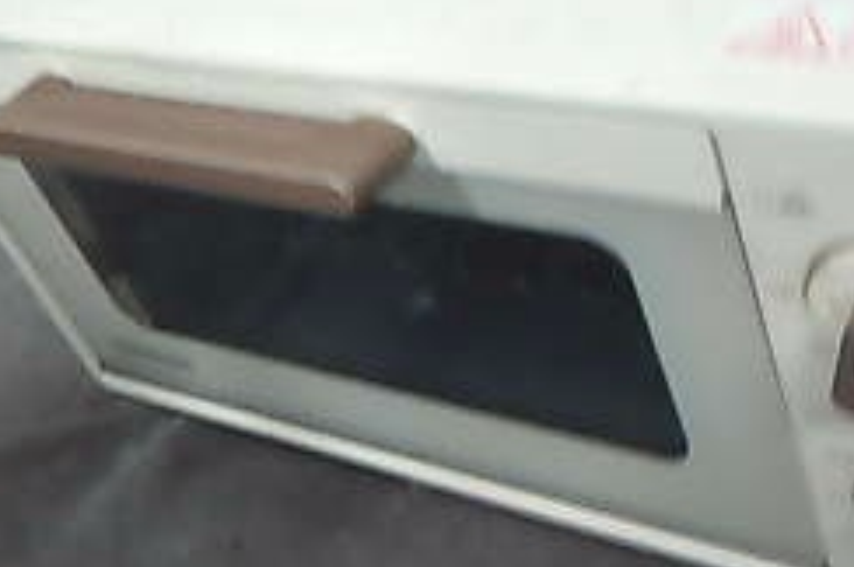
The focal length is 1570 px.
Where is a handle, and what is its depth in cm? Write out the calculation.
Pixel: (267, 159)
Opposite edges: (189, 191), (200, 107)
Size in pixels = sqrt((200 - 189)**2 + (191 - 107)**2) = 85 px
Real size ~ 2.2 cm
Distance from the camera = focal length * real size / size in pixels = 1570 * 2.2 / 85 = 40.6 cm
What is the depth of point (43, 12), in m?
0.45
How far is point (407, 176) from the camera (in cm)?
39.1
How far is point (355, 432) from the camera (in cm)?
53.7
